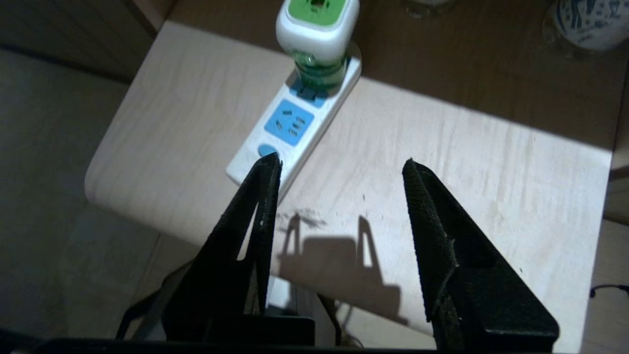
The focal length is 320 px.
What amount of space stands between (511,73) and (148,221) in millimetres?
394

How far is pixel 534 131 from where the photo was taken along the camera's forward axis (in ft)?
1.000

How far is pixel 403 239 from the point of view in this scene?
0.293 m

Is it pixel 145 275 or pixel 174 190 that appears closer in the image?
pixel 174 190

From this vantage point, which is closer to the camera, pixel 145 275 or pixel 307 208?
pixel 307 208

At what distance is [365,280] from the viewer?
28.8 cm

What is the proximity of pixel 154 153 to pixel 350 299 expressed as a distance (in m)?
0.244

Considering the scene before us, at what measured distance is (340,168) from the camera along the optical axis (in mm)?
314

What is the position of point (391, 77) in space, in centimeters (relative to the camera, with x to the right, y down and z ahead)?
(8.0, -10.3, 33.1)

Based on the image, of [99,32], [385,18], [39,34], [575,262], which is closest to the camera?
[575,262]

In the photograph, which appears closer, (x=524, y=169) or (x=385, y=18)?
(x=524, y=169)

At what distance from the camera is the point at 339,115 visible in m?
0.327

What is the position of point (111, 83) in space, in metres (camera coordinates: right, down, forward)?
(-0.802, -0.366, 1.238)

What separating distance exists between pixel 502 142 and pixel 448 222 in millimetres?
266

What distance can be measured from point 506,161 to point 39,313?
4.824 feet

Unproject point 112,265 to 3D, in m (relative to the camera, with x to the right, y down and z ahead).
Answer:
(-0.713, 0.313, 1.101)

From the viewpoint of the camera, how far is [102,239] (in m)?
1.124

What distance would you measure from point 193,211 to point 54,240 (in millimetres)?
1194

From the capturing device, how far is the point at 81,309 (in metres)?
1.077

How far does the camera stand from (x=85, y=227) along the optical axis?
1.140 metres

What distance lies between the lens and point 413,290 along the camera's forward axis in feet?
0.926

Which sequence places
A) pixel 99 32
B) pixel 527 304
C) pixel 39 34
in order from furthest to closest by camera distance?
pixel 39 34 > pixel 99 32 > pixel 527 304
